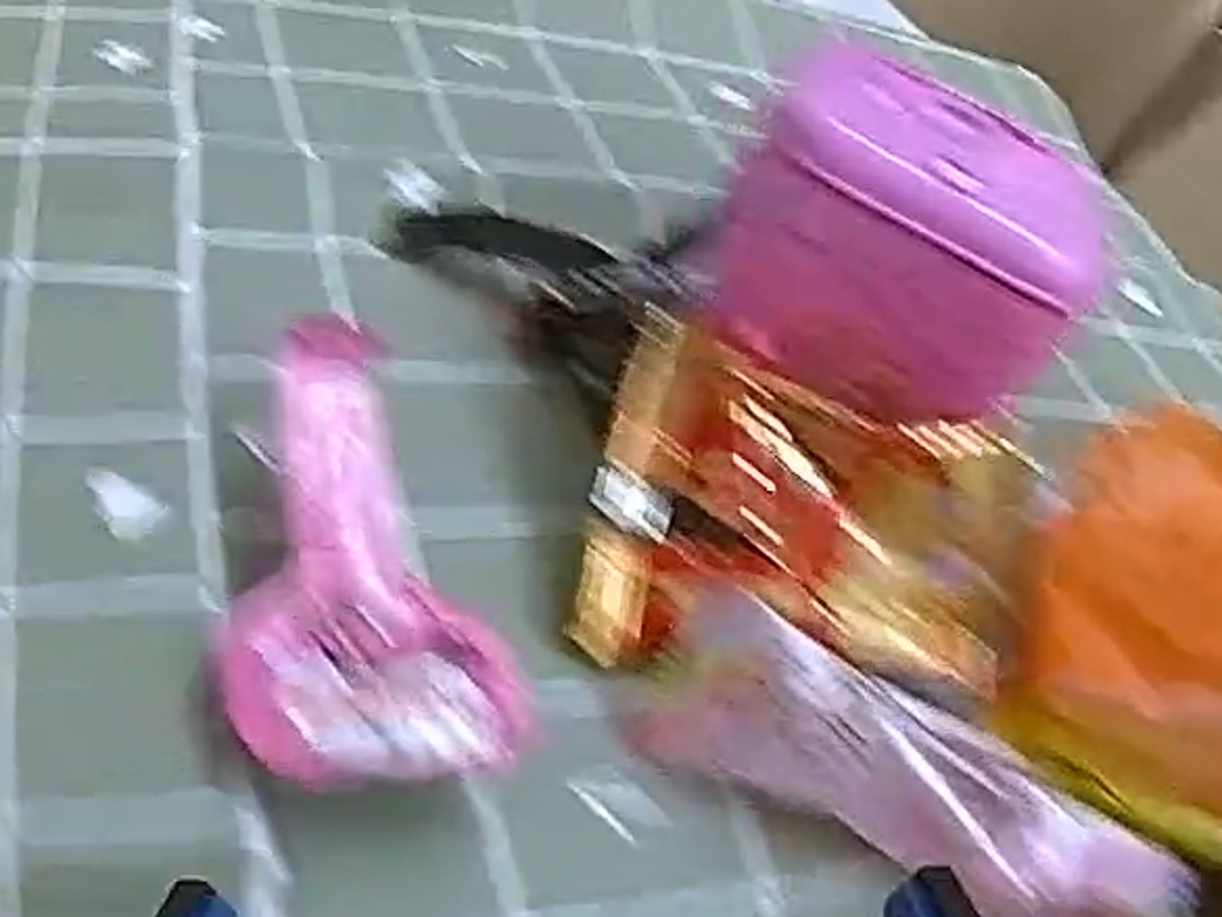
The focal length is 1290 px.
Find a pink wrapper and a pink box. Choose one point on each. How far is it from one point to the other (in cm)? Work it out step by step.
Pink wrapper: at (757, 707), depth ≈ 23.3 cm
Pink box: at (907, 255), depth ≈ 24.4 cm
Difference in the image plane ≈ 9.4 cm
Depth difference = 24.4 − 23.3 = 1.1 cm
Total distance = √(difference in the image plane² + depth difference²) = √(9.4² + 1.1²) = 9.5 cm
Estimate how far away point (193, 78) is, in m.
0.347
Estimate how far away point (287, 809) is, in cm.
21.2
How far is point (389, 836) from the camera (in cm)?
21.5
